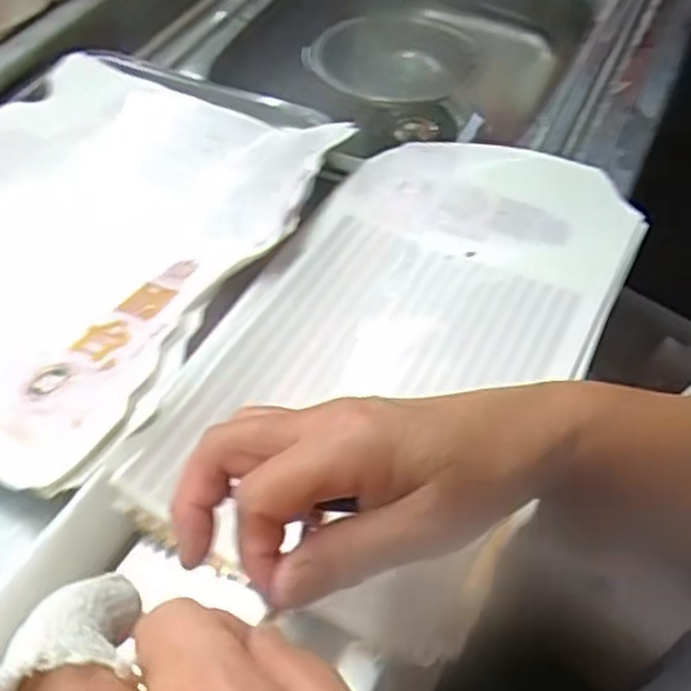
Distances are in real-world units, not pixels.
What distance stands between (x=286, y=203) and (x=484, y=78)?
307mm

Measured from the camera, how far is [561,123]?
0.574 m

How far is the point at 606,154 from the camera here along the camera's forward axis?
1.841 ft

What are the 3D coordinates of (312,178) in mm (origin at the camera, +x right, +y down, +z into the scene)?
(-22, -110, 500)

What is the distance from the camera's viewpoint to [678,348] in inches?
41.48

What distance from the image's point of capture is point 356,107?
72.0 cm

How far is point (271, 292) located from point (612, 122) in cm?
31.8

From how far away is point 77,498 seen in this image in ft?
1.158

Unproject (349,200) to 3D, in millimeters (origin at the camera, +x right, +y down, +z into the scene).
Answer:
(3, -101, 524)

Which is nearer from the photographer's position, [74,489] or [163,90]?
[74,489]

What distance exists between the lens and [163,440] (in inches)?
14.72

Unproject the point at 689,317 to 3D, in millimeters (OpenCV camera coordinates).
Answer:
(518, -43, 1136)

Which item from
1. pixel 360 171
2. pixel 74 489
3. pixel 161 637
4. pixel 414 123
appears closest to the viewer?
pixel 161 637

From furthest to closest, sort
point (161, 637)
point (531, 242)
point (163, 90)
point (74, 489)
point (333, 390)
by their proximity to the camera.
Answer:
point (163, 90) → point (531, 242) → point (333, 390) → point (74, 489) → point (161, 637)

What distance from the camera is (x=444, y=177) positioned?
550mm

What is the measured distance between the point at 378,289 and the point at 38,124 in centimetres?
31.3

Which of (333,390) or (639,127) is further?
(639,127)

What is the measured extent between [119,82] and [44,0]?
17.8 cm

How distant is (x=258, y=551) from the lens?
0.249m

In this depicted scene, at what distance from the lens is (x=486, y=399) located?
0.911 ft

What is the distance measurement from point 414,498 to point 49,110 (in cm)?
48.6

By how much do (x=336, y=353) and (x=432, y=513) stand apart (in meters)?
0.203
